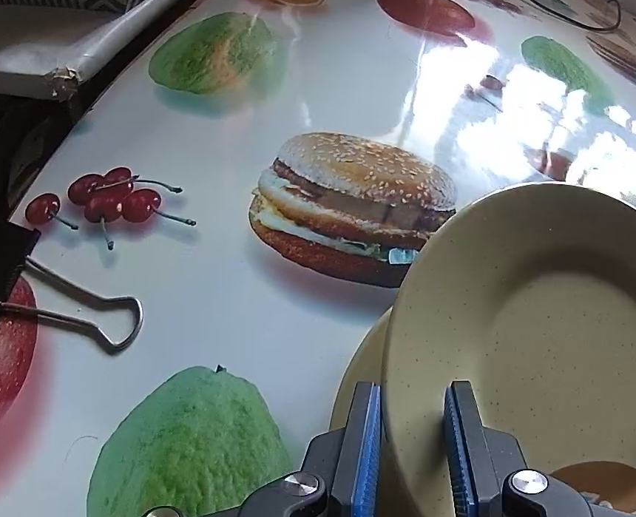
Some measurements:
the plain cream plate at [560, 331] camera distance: 0.138 m
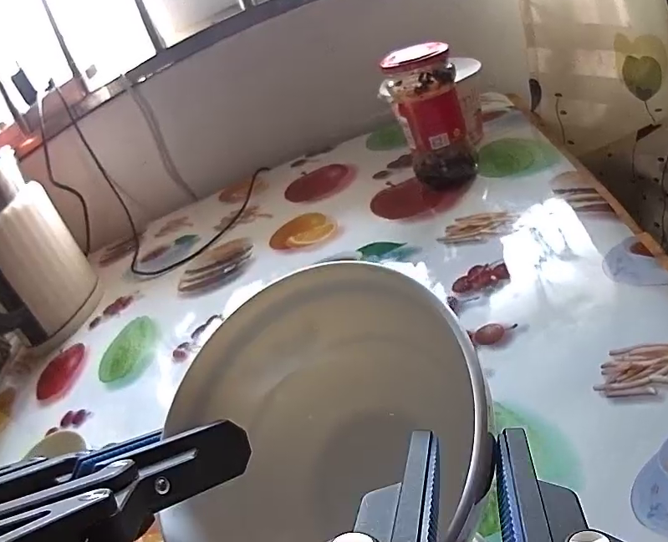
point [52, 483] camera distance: 0.147 m
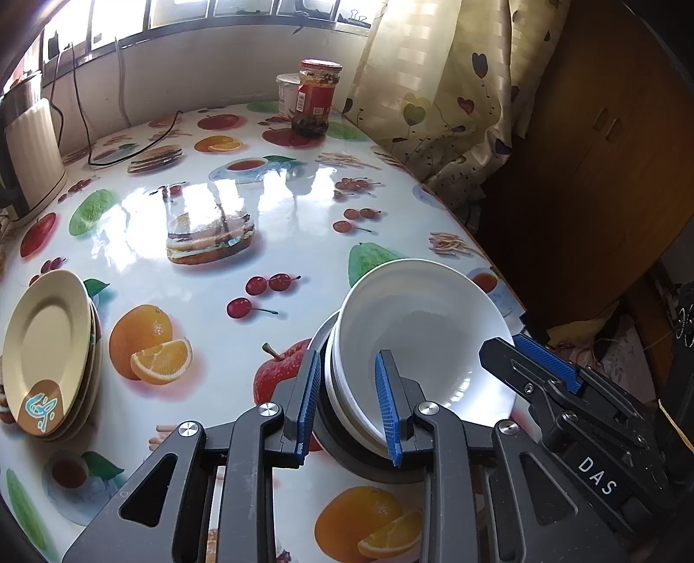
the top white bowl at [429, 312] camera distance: 0.153 m
